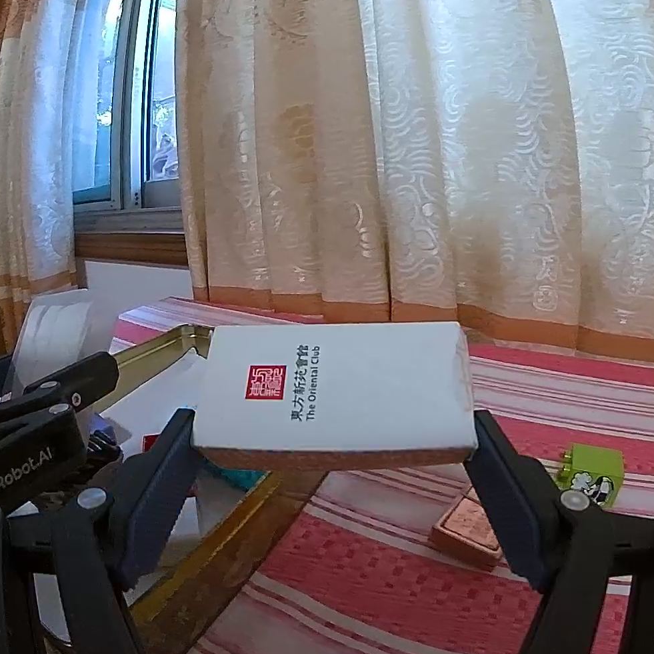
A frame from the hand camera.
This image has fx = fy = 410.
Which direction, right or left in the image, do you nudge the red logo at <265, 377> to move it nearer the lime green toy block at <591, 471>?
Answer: Right.
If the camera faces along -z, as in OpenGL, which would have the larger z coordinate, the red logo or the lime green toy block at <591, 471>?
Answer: The red logo.
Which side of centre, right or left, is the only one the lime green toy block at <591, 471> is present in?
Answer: Right.
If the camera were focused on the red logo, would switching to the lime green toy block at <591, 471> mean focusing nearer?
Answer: No.
